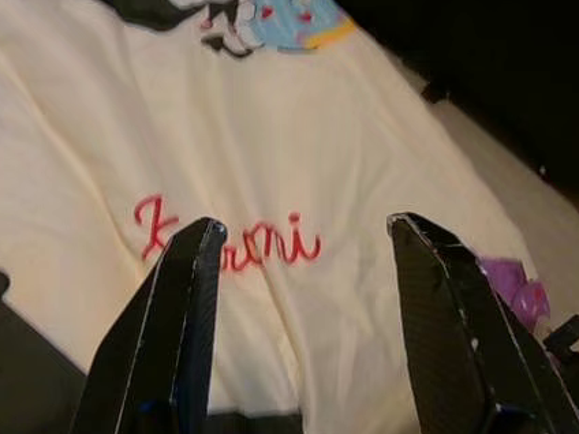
the spot at <167, 410> depth:
7.0 centimeters
camera-to-spot at <406, 290> distance:
10.7 centimeters
camera range to the spot at <329, 213>:
37.3 centimeters
depth separation the spot at <96, 231> to the spot at <337, 88>:
11.6 centimeters
the spot at <22, 92> range from camera:
38.4 centimeters
measured distance the spot at <96, 231> to the spot at <167, 410>:
28.0 centimeters
depth reading for the spot at <129, 42>:
43.6 centimeters
